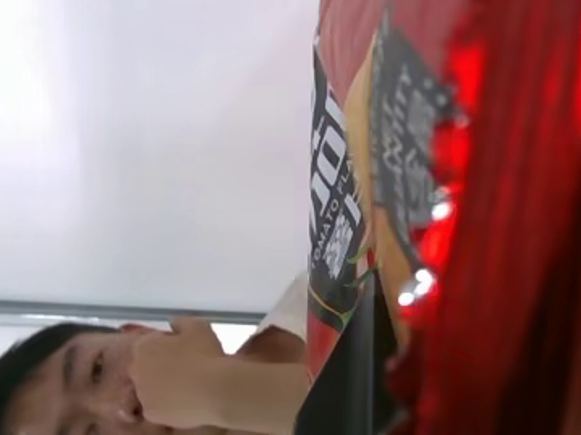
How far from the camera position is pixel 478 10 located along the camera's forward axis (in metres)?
0.055

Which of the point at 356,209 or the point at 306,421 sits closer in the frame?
the point at 306,421

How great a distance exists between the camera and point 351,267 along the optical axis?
4.91 inches

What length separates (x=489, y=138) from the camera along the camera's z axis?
0.184 feet

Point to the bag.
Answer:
(551, 199)

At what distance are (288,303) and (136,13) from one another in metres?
0.438

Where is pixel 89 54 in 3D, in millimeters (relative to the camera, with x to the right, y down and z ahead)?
(-271, -224, 916)

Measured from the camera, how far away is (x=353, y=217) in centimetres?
12.6

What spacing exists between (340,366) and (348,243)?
5.5 cm

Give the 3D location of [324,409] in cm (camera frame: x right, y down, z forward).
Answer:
(0.4, 2.1, 7.1)

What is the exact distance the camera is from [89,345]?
61.2 centimetres

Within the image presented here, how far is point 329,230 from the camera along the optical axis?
139 millimetres

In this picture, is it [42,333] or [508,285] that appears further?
[42,333]

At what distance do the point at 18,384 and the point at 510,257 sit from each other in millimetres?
626

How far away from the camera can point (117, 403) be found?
0.586 meters

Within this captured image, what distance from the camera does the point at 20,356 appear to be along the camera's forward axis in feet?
2.054

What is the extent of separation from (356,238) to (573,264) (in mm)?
68

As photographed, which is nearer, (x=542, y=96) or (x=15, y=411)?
(x=542, y=96)
